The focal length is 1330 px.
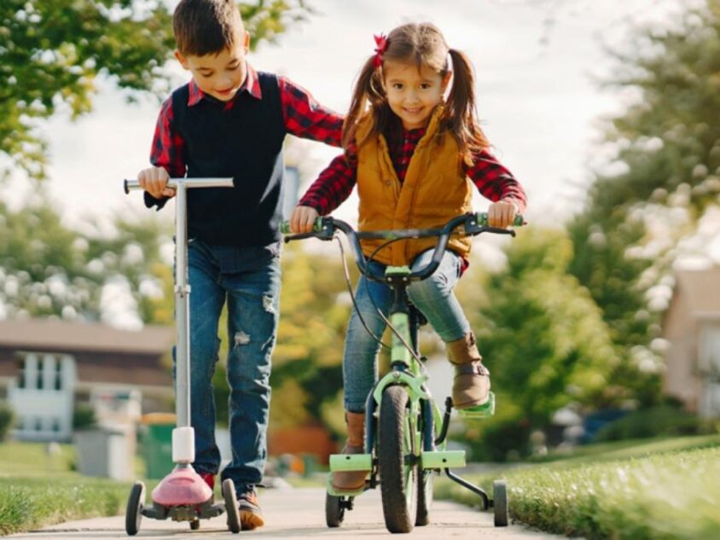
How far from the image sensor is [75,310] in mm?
76531

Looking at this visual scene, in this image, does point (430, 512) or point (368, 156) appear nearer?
point (368, 156)

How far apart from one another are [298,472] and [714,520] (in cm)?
3507

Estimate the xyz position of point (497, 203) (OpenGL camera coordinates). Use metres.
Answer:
(0.52, 0.25, -5.01)

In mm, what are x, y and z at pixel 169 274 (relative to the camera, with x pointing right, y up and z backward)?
(-3685, -82, -25862)

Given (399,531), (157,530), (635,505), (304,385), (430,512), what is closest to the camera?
(635,505)

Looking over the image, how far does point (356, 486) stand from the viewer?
16.5ft

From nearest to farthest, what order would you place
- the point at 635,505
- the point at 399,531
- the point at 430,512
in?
the point at 635,505 → the point at 399,531 → the point at 430,512

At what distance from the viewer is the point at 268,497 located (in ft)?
35.2

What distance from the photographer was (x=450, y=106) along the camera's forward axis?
5.32m

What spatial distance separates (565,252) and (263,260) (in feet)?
114

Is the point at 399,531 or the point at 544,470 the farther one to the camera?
the point at 544,470

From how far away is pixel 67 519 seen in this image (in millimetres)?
6615

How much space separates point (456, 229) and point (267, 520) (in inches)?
77.6

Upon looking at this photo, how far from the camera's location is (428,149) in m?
5.25

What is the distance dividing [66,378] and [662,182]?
39.8 metres

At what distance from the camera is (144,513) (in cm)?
509

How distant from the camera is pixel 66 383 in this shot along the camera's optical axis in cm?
6443

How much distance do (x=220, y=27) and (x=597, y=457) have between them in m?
11.2

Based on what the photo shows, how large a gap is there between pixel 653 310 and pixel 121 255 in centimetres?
3303

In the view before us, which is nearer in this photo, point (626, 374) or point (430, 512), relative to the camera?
point (430, 512)

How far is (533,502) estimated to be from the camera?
541 cm

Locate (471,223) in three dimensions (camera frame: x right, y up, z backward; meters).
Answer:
(0.42, 0.18, -5.02)
